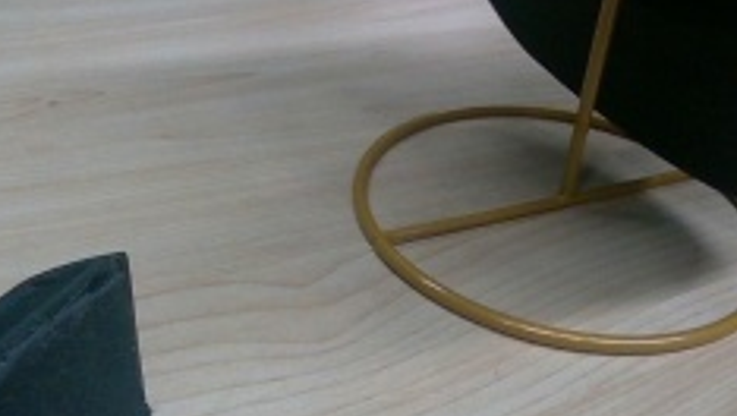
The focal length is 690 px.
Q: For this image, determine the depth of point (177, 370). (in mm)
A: 188mm
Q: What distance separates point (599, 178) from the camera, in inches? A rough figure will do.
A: 11in
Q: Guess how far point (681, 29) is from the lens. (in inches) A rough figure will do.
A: 8in
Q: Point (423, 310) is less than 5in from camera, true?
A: no
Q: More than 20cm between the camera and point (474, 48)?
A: yes
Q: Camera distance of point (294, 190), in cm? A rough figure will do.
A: 26cm
